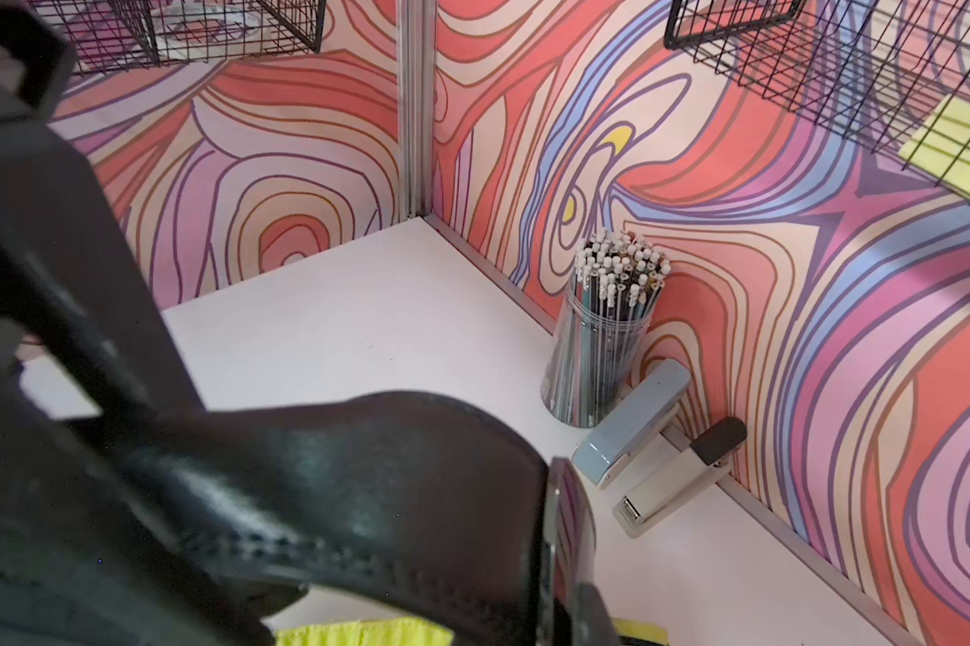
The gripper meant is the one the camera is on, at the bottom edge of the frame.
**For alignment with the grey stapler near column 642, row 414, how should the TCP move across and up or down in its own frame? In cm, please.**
9.4 cm to the right, 21.6 cm down

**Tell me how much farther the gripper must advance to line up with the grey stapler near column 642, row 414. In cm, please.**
35.7 cm

